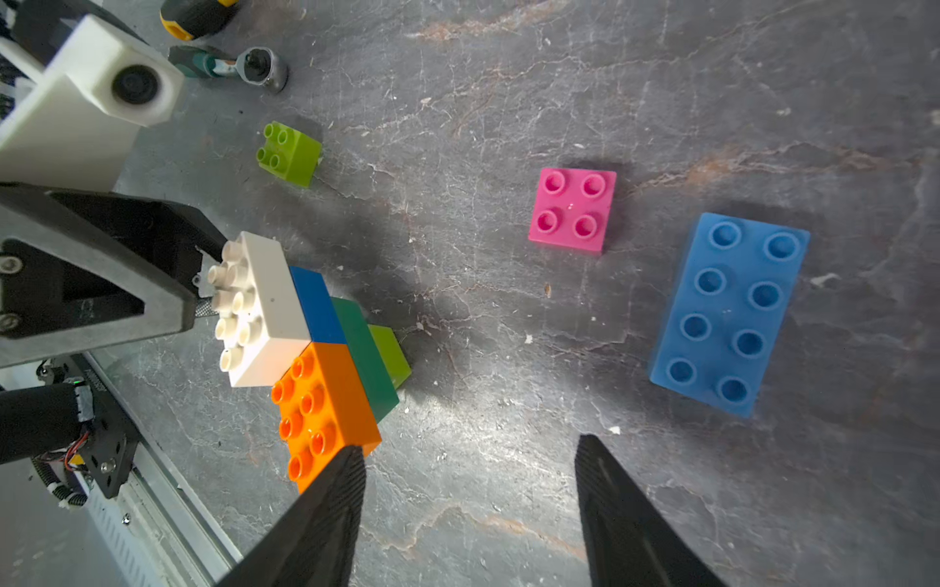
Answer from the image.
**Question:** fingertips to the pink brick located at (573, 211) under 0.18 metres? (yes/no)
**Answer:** yes

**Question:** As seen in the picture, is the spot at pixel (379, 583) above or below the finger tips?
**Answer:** below

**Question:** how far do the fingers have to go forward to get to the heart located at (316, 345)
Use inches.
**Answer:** 2.1 inches

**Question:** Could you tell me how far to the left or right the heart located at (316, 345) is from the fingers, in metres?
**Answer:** left by 0.064 metres

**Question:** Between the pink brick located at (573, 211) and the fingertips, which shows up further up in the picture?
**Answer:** the pink brick located at (573, 211)

